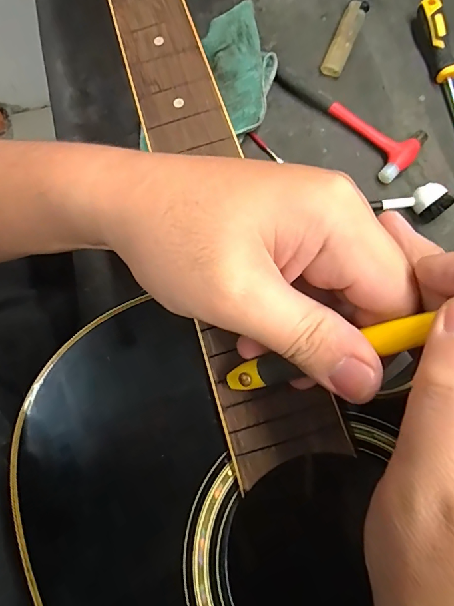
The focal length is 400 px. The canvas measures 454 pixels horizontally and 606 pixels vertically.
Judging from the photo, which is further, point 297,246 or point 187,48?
point 187,48

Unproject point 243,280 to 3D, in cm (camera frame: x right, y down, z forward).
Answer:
(0.6, -0.8, 14.0)

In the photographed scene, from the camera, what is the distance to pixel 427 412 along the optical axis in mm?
120

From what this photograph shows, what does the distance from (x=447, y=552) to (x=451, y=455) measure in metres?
0.025

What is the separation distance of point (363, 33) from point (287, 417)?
37.0 centimetres

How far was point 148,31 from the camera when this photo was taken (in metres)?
0.253

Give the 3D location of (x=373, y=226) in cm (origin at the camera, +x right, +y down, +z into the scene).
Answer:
(5.2, -2.7, 14.3)

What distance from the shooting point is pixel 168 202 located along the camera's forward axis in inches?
5.95

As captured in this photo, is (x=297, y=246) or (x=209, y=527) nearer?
(x=297, y=246)

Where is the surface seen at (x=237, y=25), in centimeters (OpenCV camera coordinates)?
(0.9, -23.3, 32.7)

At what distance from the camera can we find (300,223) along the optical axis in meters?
0.140

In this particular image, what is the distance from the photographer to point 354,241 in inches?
5.63

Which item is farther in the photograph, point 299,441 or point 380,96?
point 380,96

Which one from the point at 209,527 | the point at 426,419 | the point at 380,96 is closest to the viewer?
the point at 426,419

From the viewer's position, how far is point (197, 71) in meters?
0.246

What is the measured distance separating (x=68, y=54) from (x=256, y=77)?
0.188 metres

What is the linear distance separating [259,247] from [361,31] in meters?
0.350

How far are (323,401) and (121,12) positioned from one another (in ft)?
0.906

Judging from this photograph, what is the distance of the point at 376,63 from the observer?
1.211 ft

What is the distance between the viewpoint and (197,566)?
19.8 centimetres

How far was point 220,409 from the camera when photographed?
0.680ft

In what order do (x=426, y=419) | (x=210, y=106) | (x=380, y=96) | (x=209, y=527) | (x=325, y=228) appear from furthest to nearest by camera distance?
(x=380, y=96)
(x=210, y=106)
(x=209, y=527)
(x=325, y=228)
(x=426, y=419)
